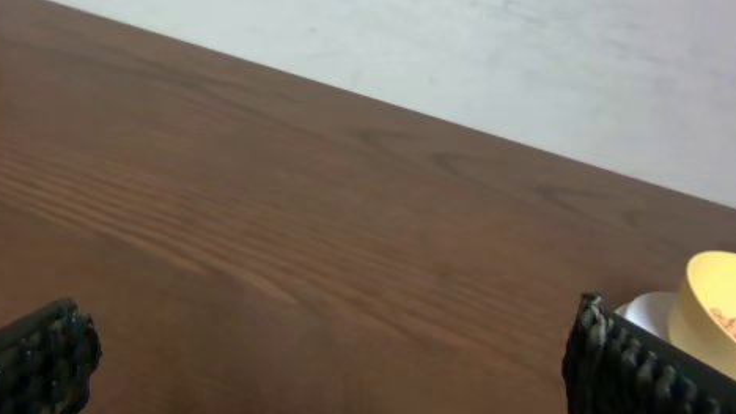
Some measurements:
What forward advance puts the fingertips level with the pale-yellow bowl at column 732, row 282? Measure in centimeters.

The pale-yellow bowl at column 732, row 282 is 19.3 centimeters ahead.

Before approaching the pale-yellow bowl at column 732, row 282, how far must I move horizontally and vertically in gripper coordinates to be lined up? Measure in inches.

Move 10.3 inches to the right and 5.9 inches down.

